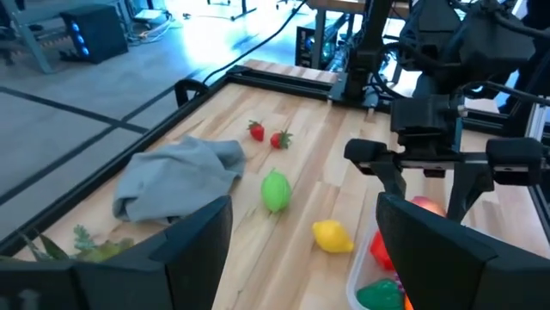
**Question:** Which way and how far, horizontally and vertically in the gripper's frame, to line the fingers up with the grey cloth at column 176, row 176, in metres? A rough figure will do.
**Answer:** left 0.17 and down 0.13

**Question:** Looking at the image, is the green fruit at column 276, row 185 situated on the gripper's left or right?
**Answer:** left

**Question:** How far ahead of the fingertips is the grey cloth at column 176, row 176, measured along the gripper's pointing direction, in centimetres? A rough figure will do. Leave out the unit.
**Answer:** 31

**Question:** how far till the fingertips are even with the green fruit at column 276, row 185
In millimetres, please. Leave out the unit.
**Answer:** 308

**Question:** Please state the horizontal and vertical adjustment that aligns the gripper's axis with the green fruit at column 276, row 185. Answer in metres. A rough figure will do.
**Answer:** left 0.01 and down 0.14

